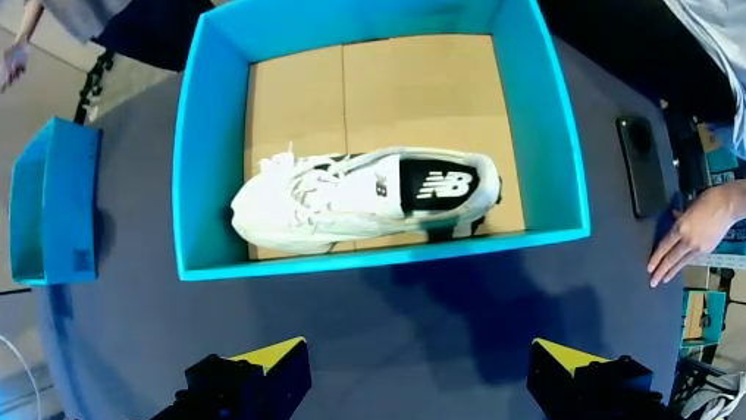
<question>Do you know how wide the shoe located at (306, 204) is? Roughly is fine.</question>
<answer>8cm</answer>
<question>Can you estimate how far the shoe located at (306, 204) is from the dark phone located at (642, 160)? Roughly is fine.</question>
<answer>47cm</answer>
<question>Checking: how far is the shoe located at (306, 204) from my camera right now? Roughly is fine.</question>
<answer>27cm</answer>
